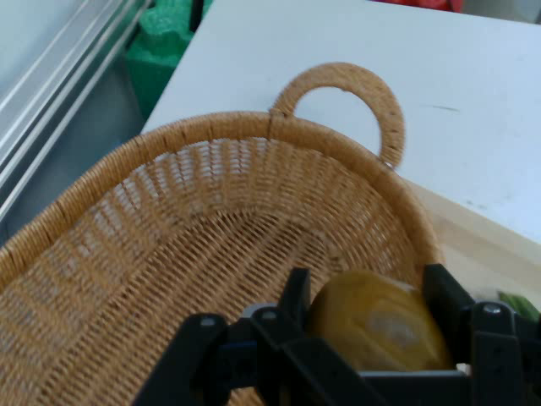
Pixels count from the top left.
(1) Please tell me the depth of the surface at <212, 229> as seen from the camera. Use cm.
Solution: Close to 41.9cm.
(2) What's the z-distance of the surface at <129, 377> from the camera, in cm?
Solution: I'd estimate 35.4cm.
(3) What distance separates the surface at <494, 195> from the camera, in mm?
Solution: About 455mm from the camera.
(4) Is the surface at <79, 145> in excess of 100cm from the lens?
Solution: no
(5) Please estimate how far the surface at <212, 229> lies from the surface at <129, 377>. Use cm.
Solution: Looks like 12.8cm.
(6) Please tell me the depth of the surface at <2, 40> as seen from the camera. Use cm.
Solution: 56.8cm.
